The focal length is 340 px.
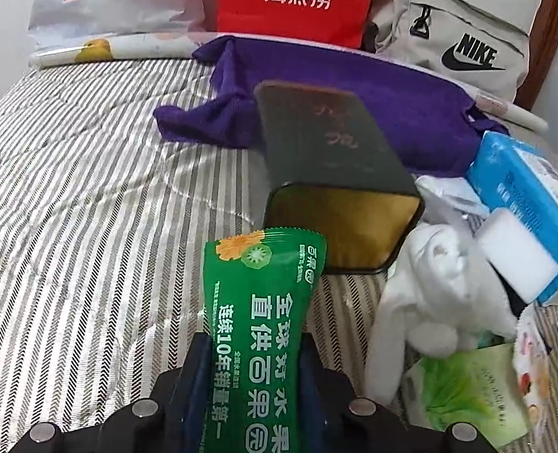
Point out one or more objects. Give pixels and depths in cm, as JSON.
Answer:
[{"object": "striped quilt", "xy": [34, 259], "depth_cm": 16.4}, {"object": "green foil wet-wipe packet", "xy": [257, 388], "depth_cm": 10.0}]

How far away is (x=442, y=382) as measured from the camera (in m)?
0.136

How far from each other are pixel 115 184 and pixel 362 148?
0.164 meters

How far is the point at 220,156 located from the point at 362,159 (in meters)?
0.128

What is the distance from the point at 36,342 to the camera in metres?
0.132

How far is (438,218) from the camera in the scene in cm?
16.2

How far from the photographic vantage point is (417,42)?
462mm

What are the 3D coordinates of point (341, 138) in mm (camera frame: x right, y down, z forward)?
(34, -48, 180)

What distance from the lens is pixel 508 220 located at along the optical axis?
0.165m

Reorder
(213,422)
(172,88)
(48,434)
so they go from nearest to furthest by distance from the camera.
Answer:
(48,434), (213,422), (172,88)

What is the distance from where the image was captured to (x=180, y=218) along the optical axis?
0.207m

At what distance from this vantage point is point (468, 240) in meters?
0.155

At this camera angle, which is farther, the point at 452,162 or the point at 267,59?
the point at 267,59

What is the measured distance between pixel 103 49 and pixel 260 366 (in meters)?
0.436

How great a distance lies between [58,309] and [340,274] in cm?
15.8

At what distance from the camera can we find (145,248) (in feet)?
0.608

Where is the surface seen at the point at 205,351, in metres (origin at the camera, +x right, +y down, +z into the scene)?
(-0.023, 0.040, 0.103)

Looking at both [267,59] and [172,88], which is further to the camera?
[267,59]
